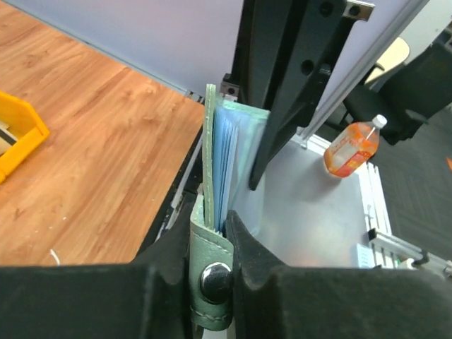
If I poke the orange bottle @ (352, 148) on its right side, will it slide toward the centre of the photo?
yes
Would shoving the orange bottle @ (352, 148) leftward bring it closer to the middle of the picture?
yes
